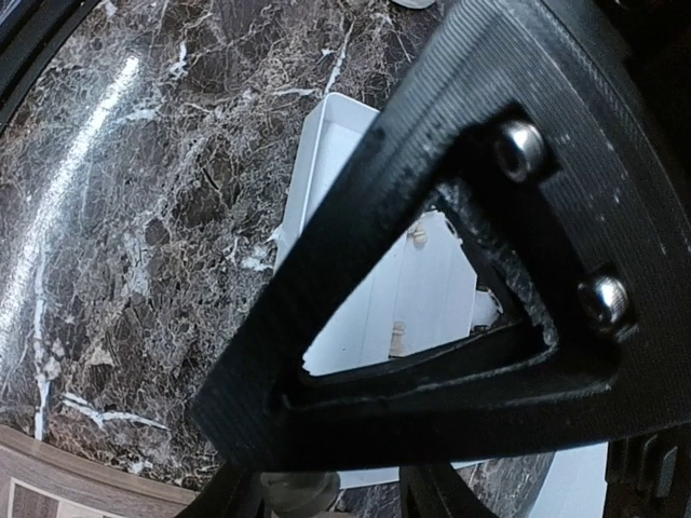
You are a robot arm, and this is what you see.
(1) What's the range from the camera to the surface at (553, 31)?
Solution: 3.2 cm.
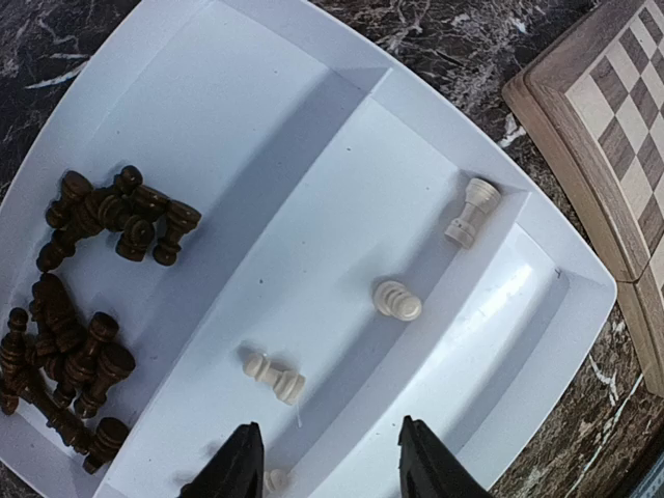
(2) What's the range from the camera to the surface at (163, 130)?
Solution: 14.7 cm.
